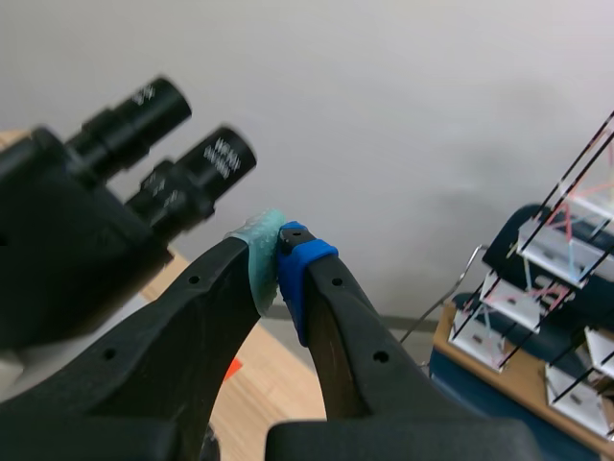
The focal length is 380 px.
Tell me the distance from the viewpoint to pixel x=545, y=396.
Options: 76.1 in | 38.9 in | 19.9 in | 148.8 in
38.9 in
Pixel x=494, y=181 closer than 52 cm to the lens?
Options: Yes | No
No
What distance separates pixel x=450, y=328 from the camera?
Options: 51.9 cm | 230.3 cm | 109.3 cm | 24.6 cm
109.3 cm
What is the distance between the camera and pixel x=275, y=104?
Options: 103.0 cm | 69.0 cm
103.0 cm
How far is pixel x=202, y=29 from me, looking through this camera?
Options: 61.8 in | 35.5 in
35.5 in
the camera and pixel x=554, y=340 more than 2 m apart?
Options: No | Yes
No
